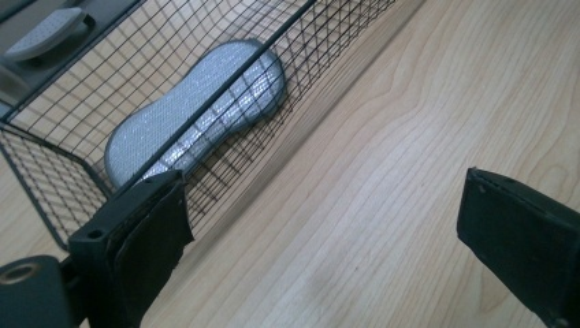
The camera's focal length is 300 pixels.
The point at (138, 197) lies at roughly 7 centimetres from the camera.
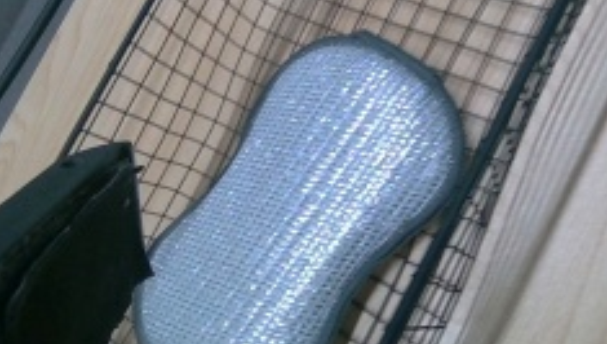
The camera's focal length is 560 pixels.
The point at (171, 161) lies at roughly 30 centimetres from the camera.
